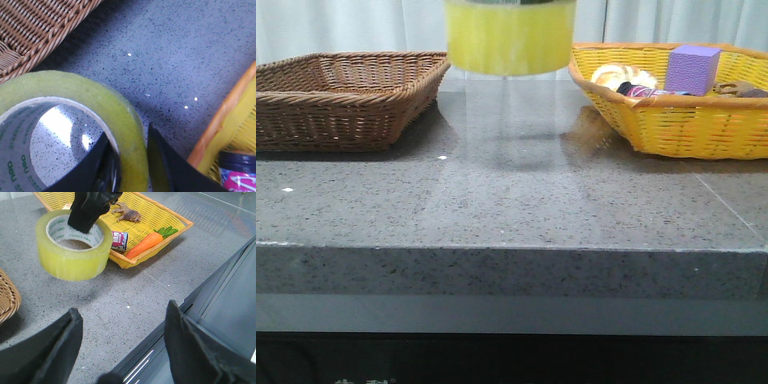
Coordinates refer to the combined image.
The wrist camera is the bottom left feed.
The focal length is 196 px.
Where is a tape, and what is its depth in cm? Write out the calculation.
Location: (73, 252)
Edge pixels: (36, 237), (108, 255)
Apparent size = sqrt((108 - 36)**2 + (255 - 237)**2) = 74 px
Actual size ~ 10.3 cm
Depth = focal length * actual size / apparent size = 196 * 10.3 / 74 = 27.3 cm
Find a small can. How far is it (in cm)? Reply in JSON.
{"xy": [119, 240], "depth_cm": 47.2}
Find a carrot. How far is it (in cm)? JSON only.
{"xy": [144, 245], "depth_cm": 48.4}
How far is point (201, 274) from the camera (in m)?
0.495
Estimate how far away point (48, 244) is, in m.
0.261
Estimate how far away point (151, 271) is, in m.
0.479
